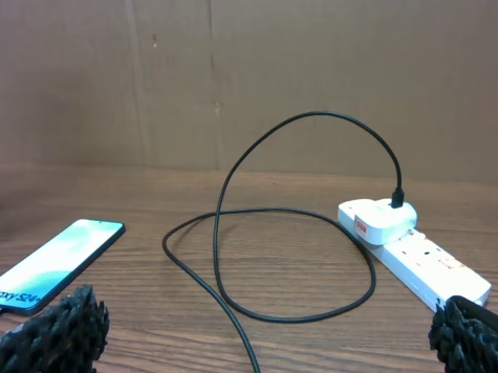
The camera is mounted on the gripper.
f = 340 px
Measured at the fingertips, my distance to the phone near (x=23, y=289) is 0.37 metres.
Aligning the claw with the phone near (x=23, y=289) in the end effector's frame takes 0.26 metres to the left and 0.17 metres down.
